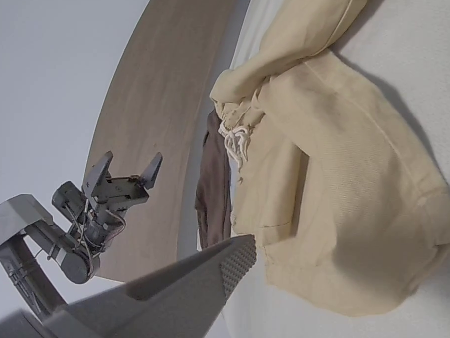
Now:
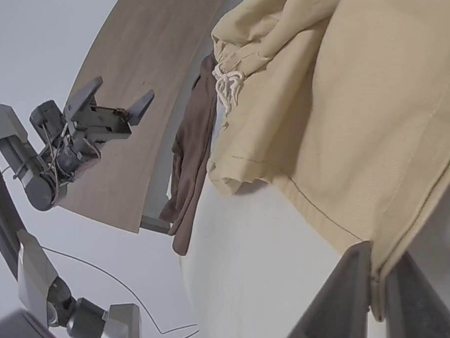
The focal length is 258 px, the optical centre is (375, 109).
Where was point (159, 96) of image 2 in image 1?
[172, 155]
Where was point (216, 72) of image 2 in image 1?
[222, 130]
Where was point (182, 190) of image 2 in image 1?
[211, 243]
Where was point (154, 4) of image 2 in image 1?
[151, 69]
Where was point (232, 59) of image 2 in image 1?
[234, 116]
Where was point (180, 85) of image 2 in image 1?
[190, 141]
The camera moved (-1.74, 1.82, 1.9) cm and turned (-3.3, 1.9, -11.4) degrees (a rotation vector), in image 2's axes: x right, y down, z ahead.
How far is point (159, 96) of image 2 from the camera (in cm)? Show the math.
Match in image 1: (172, 155)
Lens distortion: too large to triangulate
Depth by eye ~ 75.8 cm
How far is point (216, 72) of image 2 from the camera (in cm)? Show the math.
Match in image 1: (222, 130)
Lens distortion: too large to triangulate
Depth by eye ~ 36.3 cm
